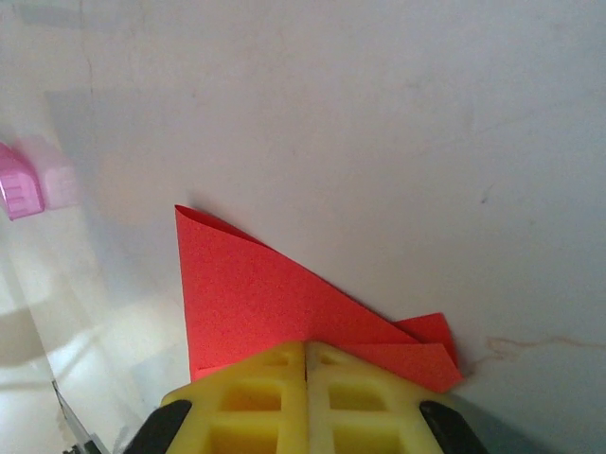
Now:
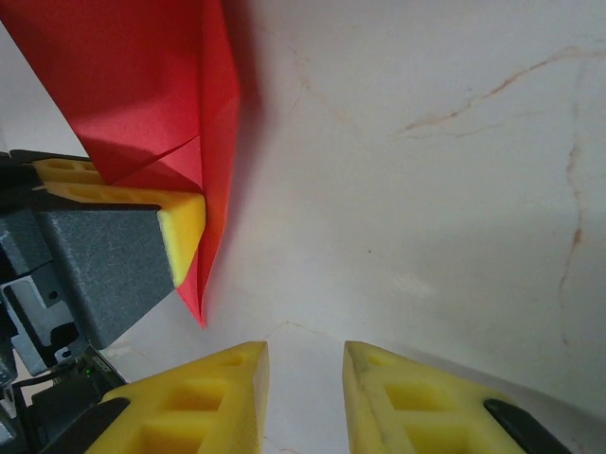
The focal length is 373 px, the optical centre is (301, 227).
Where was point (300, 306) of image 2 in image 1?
out of view
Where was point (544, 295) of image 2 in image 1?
out of view
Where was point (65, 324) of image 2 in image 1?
out of view
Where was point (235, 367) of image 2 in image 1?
on the gripper
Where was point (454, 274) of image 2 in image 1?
out of view
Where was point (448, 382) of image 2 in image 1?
on the gripper
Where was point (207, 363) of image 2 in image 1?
on the gripper
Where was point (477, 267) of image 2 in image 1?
out of view
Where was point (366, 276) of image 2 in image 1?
out of view
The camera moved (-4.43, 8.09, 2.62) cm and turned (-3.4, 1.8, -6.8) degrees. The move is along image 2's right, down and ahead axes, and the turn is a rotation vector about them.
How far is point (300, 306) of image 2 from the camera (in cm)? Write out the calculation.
In image 1: out of view, so can't triangulate
Depth: about 14.2 cm
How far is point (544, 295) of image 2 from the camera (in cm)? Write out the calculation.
In image 1: out of view, so can't triangulate
Depth: about 8.1 cm
